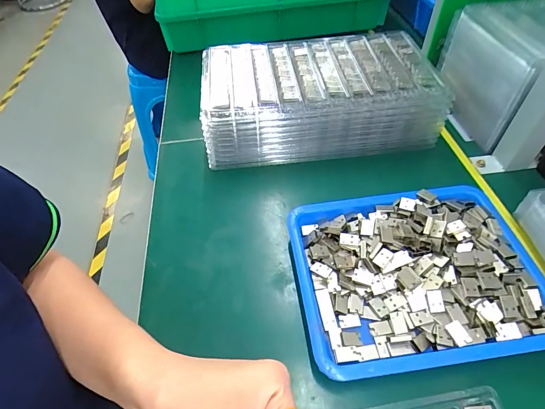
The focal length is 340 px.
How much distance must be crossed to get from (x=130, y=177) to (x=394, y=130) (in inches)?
54.61

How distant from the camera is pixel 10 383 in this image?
0.204m

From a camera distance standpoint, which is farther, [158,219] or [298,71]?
[298,71]

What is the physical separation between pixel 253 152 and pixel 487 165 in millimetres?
291

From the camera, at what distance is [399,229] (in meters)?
0.339

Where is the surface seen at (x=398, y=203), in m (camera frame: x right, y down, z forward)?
(0.132, -0.001, 0.360)

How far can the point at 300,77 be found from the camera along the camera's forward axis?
1.452 feet

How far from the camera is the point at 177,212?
401mm

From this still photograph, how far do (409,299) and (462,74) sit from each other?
36.9 centimetres

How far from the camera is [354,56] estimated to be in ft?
1.549

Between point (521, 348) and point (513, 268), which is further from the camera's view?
point (513, 268)

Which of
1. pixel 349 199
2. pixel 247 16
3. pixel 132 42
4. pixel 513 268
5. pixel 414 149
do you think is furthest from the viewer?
pixel 132 42

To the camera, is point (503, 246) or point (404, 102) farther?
point (404, 102)

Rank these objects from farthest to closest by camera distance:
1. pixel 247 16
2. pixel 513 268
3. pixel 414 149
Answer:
pixel 247 16
pixel 414 149
pixel 513 268

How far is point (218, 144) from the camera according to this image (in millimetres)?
429

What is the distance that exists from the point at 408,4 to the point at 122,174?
1.322 metres

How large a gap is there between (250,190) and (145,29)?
2.593 feet

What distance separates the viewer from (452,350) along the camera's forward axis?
10.69 inches

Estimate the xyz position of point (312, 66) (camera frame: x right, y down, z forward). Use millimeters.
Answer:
(53, -182, 454)

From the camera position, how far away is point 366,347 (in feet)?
0.961

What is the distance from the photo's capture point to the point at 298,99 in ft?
1.338

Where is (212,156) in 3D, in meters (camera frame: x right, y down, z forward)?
(-0.077, -0.061, 0.439)

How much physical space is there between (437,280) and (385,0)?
55.7 centimetres
